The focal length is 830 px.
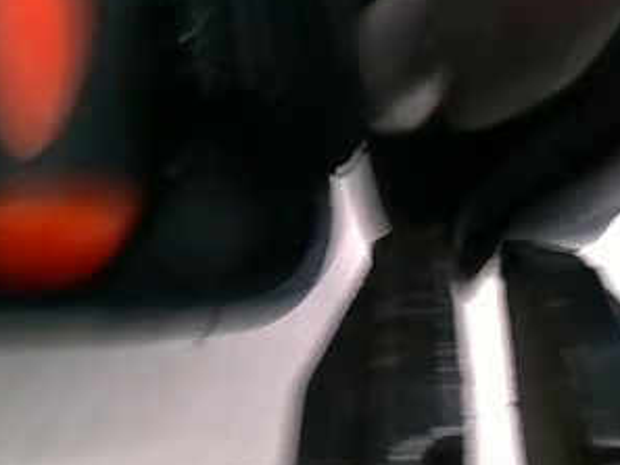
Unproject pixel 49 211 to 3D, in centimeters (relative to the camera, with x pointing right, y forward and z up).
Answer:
(-4.2, 14.1, 0.3)

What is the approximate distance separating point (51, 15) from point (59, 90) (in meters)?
0.01

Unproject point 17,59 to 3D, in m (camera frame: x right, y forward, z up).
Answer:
(-0.047, 0.139, 0.028)

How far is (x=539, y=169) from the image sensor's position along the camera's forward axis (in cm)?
10.3

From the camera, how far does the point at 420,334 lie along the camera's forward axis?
0.08 meters

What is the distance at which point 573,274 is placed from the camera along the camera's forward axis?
96 millimetres

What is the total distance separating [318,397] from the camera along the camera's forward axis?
76 millimetres

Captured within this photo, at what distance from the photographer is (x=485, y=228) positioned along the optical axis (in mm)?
114

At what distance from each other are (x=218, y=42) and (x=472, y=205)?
0.212ft

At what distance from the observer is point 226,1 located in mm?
154

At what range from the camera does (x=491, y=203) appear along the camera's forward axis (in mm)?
112

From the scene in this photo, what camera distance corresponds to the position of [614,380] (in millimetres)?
75

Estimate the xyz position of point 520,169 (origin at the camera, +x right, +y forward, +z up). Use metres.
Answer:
(0.028, 0.107, 0.008)

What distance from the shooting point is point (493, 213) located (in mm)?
112
